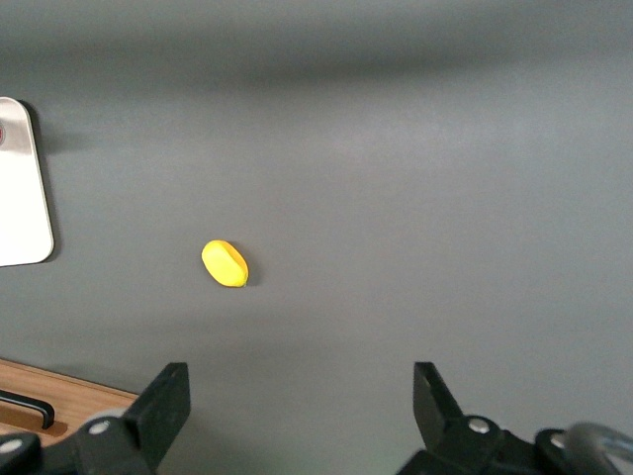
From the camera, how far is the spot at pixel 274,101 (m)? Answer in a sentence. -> It's 0.571 m away.
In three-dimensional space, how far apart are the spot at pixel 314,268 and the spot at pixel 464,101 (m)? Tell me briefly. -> Approximately 0.328 m.
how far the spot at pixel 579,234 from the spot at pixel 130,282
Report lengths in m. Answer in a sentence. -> They're about 0.691 m apart.
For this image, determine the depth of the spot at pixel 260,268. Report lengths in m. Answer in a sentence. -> Its depth is about 0.611 m.
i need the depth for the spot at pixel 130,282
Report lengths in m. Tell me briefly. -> Somewhere near 0.621 m.
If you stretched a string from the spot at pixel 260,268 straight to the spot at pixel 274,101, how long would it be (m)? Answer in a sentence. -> The distance is about 0.251 m.
